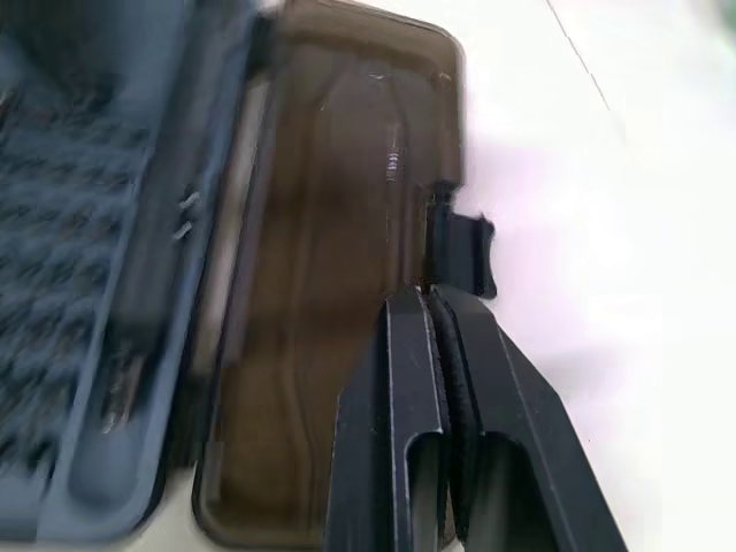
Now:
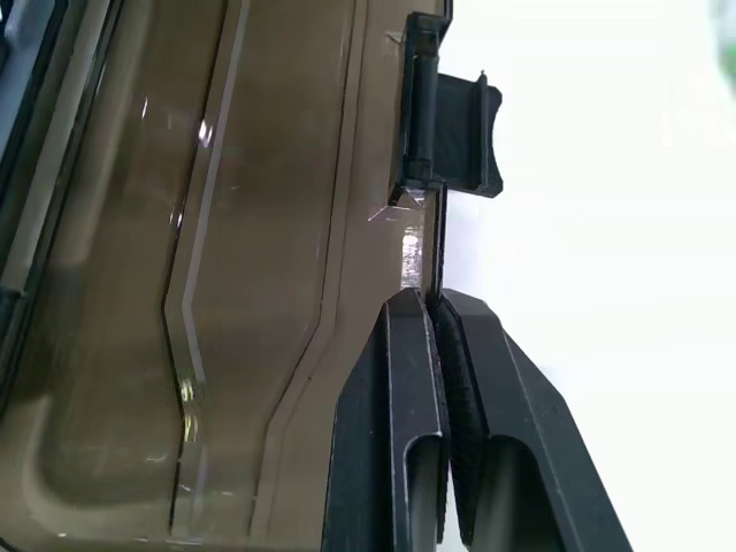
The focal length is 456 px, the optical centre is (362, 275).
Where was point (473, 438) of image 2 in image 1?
on the gripper
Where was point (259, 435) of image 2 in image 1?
hidden
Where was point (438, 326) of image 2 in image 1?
on the gripper
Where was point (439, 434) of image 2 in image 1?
on the gripper
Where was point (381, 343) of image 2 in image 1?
on the gripper
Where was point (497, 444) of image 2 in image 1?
on the gripper
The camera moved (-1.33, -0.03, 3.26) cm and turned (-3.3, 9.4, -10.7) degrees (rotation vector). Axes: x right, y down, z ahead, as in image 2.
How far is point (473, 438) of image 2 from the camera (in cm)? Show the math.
Match in image 1: it moves with the camera, so can't triangulate
Depth ≈ 6.2 cm
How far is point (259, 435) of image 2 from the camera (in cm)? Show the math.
Match in image 1: hidden, so can't triangulate
Depth ≈ 11.0 cm
